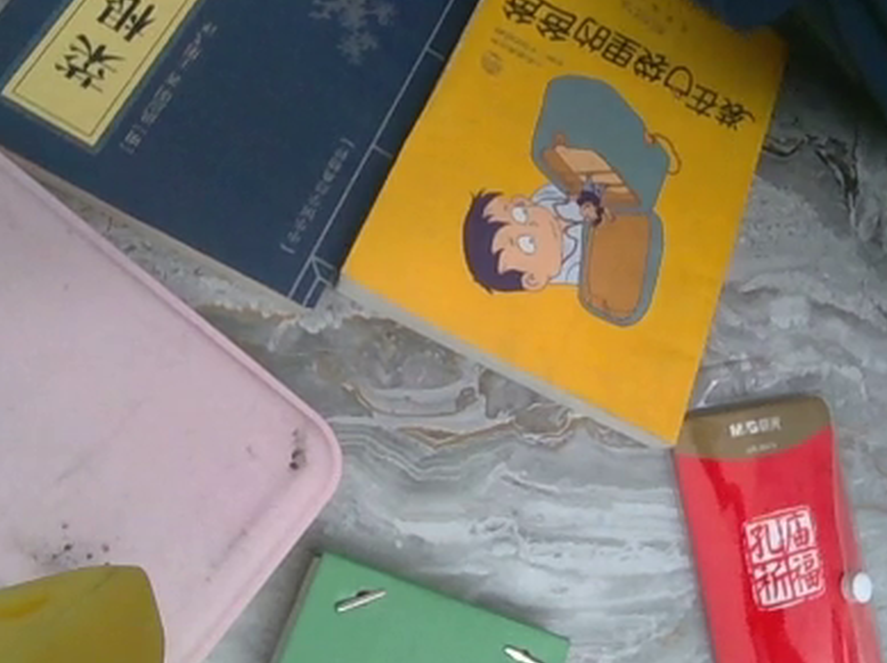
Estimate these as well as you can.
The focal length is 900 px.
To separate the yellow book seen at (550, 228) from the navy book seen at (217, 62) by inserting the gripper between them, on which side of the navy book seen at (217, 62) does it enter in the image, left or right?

Right.

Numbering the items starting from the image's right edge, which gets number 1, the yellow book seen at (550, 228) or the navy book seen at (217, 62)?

The yellow book.

